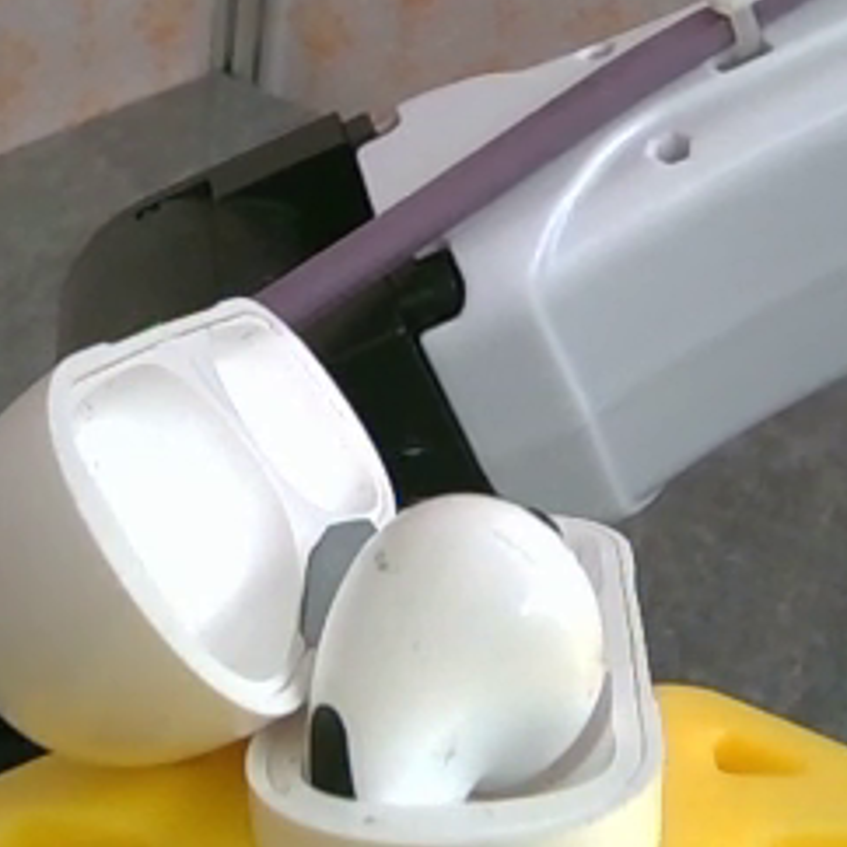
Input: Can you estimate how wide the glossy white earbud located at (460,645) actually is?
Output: 15 mm
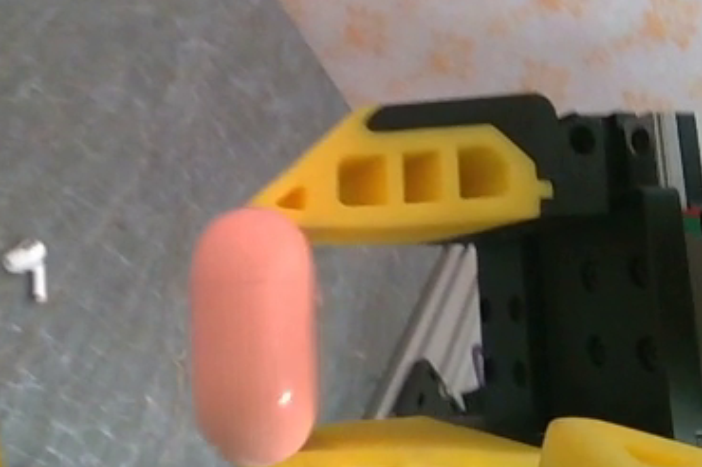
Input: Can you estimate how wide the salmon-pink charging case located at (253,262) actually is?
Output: 20 mm
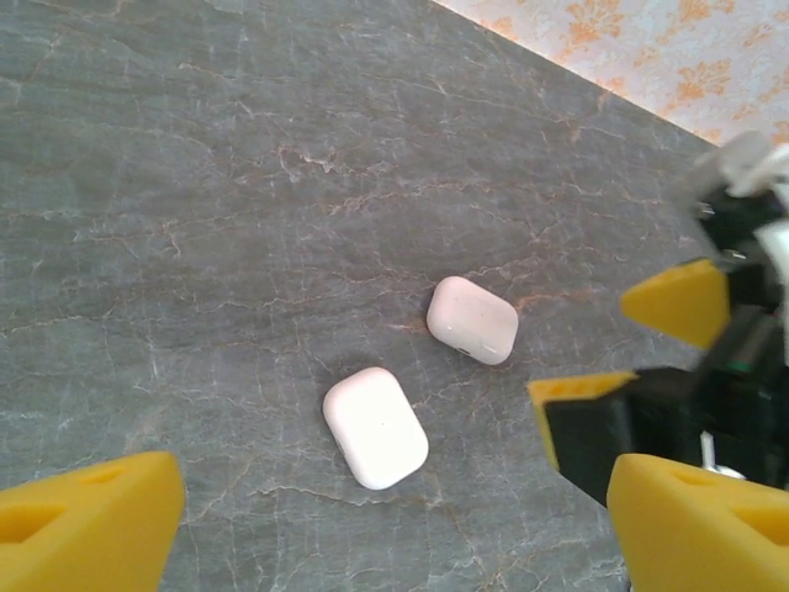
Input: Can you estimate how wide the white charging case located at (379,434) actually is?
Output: 43 mm
